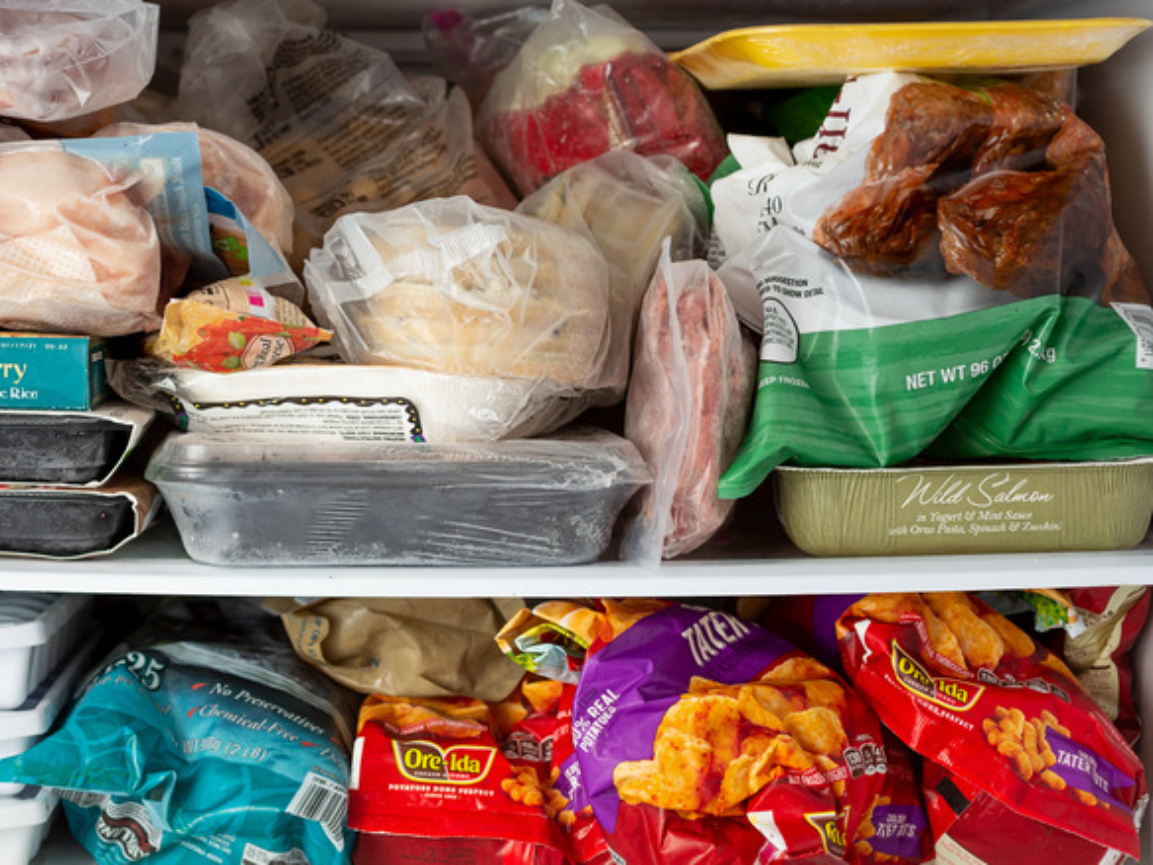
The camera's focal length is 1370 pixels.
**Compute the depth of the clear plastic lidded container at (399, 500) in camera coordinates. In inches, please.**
Around 26.6 in.

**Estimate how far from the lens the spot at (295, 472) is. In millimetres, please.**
Around 668 mm.

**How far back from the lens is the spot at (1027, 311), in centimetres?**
Around 66.3 cm.

